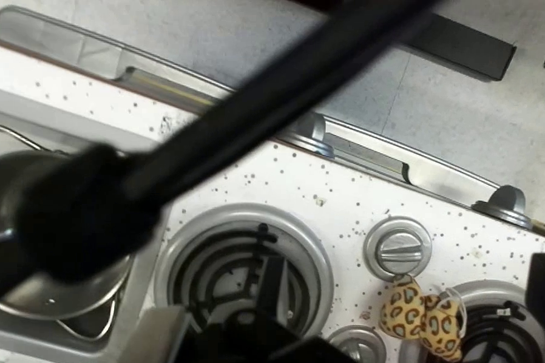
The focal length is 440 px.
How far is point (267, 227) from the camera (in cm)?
33.6
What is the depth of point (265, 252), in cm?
33.7
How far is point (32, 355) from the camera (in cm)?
34.7
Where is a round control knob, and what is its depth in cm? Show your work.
Pixel: (397, 243)
Edges: (364, 254), (430, 240)
Apparent span = √((430 − 364)² + (254 − 240)²) = 67 px
True span ≈ 5.4 cm
Distance from the camera = focal length × true span / apparent span = 440 × 5.4 / 67 = 35.5 cm
